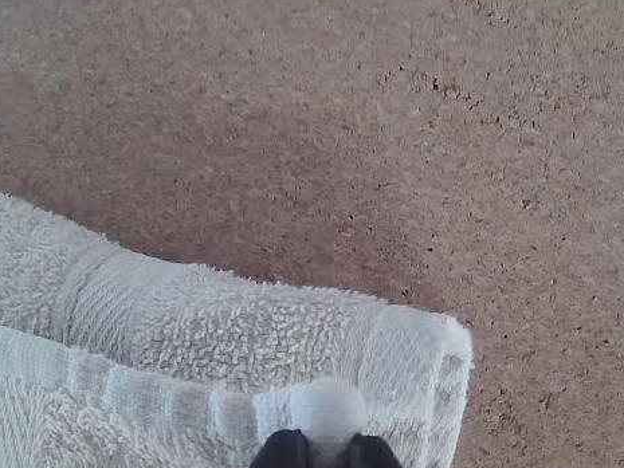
**How far into the scene is the towel at pixel [106, 439], counting from the camera? Use a full sentence.**
From the look of it, the towel at pixel [106, 439] is 4.2 inches from the camera.

